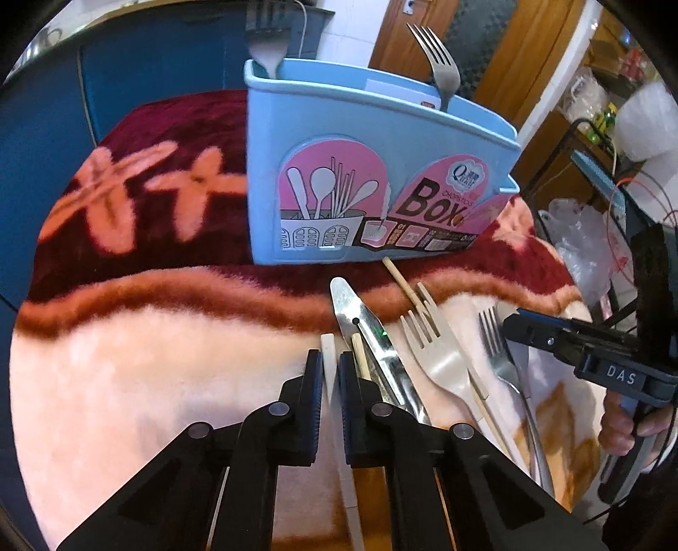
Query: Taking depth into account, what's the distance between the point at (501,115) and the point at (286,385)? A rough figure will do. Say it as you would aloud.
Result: One hundred fifty-two centimetres.
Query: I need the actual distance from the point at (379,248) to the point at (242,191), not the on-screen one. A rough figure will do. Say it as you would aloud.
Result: Eleven centimetres.
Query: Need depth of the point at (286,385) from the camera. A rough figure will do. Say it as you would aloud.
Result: Ten centimetres.
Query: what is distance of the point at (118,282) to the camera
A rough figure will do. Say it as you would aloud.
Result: Twelve centimetres.
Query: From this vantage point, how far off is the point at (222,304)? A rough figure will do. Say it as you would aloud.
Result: Thirteen centimetres.
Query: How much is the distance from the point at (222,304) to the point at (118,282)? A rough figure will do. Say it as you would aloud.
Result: Seven centimetres.
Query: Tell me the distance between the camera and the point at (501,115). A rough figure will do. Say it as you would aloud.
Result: Ninety-one centimetres.
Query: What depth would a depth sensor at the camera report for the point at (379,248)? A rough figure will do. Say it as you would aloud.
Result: Sixteen centimetres.
